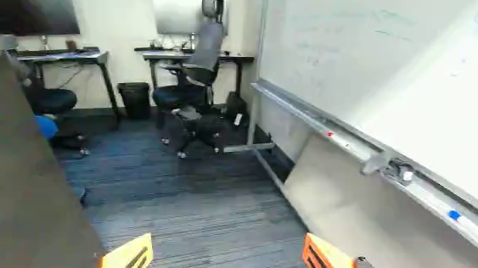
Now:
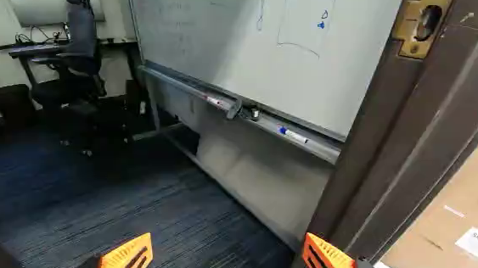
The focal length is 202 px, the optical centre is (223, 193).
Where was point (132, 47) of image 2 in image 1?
[244, 61]
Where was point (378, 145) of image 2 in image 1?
out of view
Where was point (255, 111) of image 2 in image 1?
[407, 172]
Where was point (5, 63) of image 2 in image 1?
[137, 63]
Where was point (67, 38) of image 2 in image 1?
[191, 48]
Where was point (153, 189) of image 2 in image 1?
[233, 209]
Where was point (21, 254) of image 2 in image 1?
[107, 240]
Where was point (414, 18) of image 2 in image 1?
out of view
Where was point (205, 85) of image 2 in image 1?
[332, 119]
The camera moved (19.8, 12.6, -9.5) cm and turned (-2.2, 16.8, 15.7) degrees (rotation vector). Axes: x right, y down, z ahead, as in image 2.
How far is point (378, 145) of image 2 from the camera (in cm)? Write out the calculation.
In image 1: out of view, so can't triangulate
Depth by eye ≈ 27.7 cm
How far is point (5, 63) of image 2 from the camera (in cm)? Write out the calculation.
In image 1: (137, 63)
Lens distortion: too large to triangulate
Depth by eye ≈ 208.0 cm
